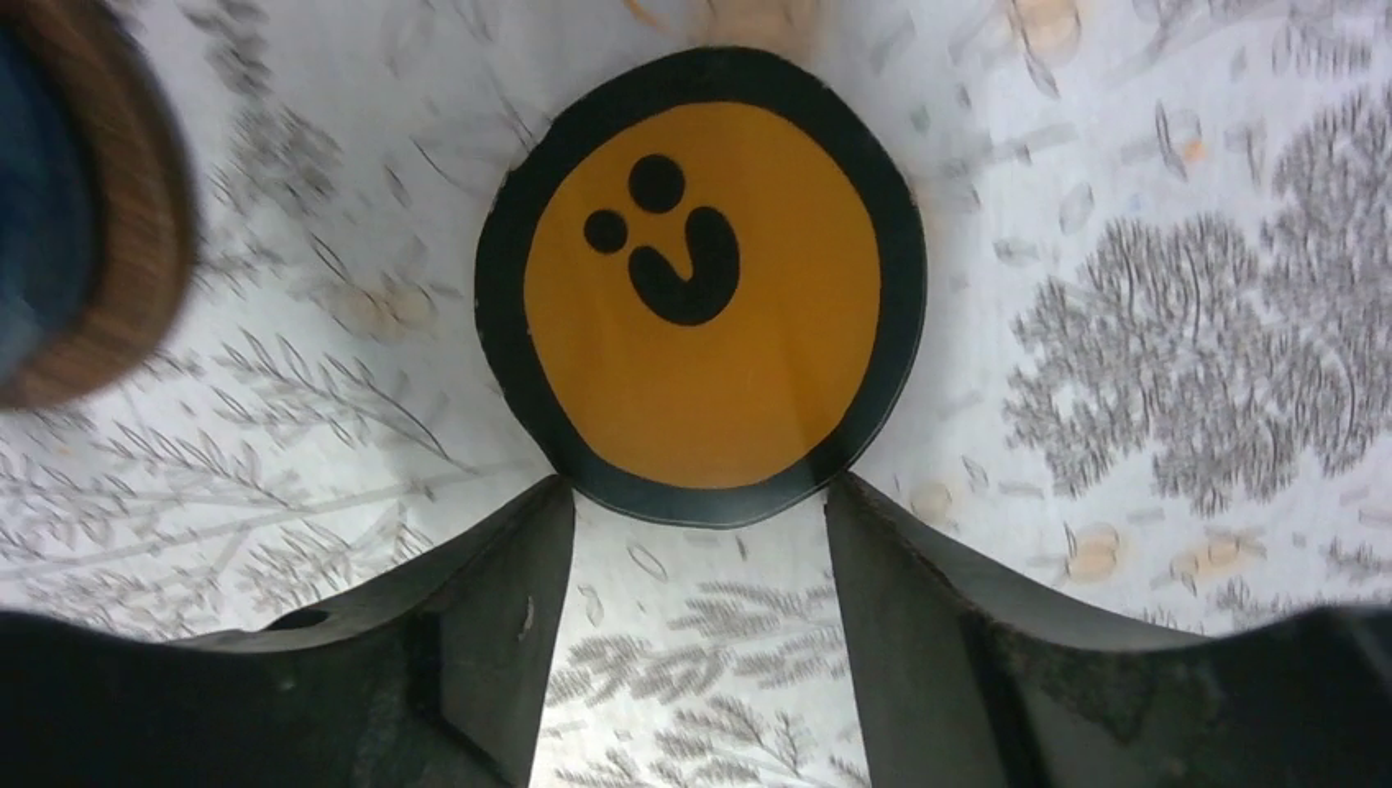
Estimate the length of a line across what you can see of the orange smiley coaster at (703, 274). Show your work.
True size ≈ 8.4 cm
Edge pixels: (524, 425), (885, 154)
Size in pixels = √((885 - 524)² + (425 - 154)²) = 451 px
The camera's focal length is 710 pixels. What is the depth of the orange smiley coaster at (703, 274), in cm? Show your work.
Distance from the camera = focal length · true size / size in pixels = 710 · 8.4 / 451 = 13.2 cm
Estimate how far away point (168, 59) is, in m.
0.112
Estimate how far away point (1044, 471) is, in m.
0.151
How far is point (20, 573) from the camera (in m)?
0.158
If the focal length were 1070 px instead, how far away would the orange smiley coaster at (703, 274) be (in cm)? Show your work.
Distance from the camera = focal length · true size / size in pixels = 1070 · 8.4 / 451 = 19.9 cm
